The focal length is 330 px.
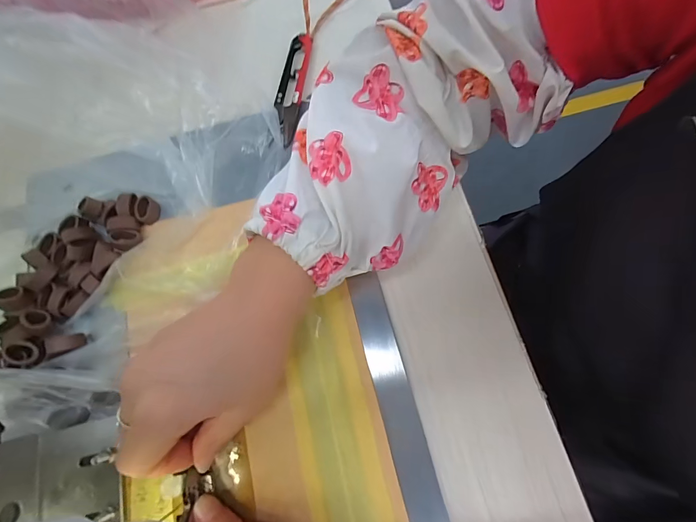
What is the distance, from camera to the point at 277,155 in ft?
0.866

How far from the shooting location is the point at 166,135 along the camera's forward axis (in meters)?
0.253

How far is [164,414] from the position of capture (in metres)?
0.149

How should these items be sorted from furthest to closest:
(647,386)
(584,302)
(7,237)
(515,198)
(515,198) > (7,237) > (584,302) > (647,386)

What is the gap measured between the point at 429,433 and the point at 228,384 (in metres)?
0.126

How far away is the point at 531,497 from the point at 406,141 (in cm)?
21.2

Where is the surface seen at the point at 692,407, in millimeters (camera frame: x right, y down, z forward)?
(163, 69, 159)

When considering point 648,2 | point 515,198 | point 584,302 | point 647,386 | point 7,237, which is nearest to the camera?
point 648,2

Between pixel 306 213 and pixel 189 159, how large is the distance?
0.471 feet

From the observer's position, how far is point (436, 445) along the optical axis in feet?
0.669

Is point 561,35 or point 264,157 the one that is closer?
point 561,35

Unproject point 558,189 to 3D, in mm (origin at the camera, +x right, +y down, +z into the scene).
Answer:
(180, -61, 286)

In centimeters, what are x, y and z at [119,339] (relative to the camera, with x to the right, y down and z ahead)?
(-15.4, 5.3, 22.6)

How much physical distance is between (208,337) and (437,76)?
18.4cm

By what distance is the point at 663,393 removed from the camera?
170mm

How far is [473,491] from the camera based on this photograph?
194 mm

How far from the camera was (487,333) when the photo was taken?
220mm

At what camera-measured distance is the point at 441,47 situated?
0.175 m

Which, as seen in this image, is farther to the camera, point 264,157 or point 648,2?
point 264,157

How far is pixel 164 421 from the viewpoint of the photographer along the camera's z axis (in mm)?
149

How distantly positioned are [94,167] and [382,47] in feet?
0.791

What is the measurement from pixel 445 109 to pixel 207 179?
0.177 meters
